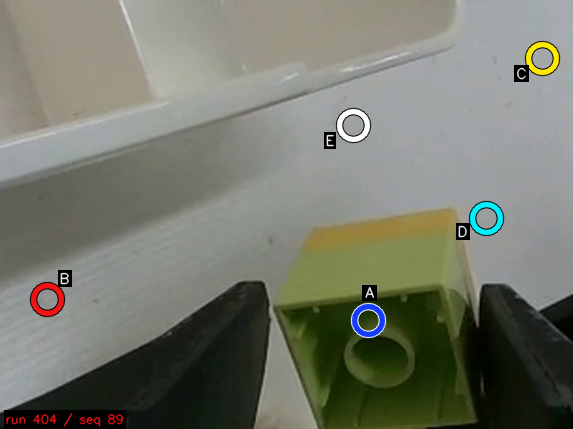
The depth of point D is 346 mm.
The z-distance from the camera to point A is 133 mm.
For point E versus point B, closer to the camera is point B.
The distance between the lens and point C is 390 mm.
